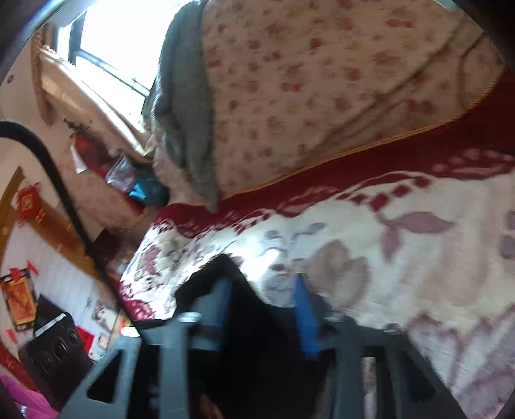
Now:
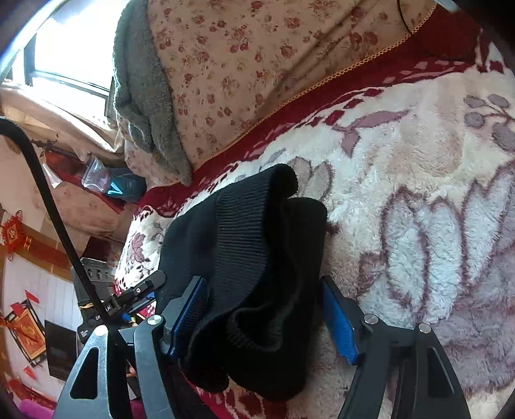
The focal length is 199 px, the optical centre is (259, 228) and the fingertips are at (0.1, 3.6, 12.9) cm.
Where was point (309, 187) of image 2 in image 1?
[342, 281]
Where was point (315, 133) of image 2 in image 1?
[358, 216]
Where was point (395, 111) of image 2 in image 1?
[441, 218]
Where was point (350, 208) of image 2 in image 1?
[375, 320]
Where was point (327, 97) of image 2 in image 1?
[373, 169]
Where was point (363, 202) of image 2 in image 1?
[388, 318]
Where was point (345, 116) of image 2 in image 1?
[391, 205]
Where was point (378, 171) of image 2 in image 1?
[409, 292]
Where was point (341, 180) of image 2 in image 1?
[374, 289]
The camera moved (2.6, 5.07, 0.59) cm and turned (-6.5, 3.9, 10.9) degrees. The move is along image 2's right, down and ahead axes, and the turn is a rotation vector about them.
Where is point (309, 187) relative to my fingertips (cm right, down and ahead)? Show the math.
Same point in image 1: (342, 281)
Lens distortion: too large to triangulate
Depth ≈ 16.2 cm
Right of the camera ≈ 4.3 cm
Down from the camera ≈ -3.5 cm
Offset = (right, down, depth) - fingertips = (4.3, -3.5, 16.2) - (0.1, 3.6, 12.9) = (4.2, -7.1, 3.3) cm
If I closed now, would that point be between the fingertips? no
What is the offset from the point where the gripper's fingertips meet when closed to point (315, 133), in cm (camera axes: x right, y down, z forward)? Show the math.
Same point in image 1: (358, 216)
Lens distortion: too large to triangulate
Depth ≈ 19.6 cm
Right of the camera ≈ 6.3 cm
Down from the camera ≈ -10.5 cm
Offset = (right, down, depth) - fingertips = (6.3, -10.5, 19.6) - (0.1, 3.6, 12.9) = (6.2, -14.1, 6.7) cm
If I closed now, would that point be between the fingertips? no
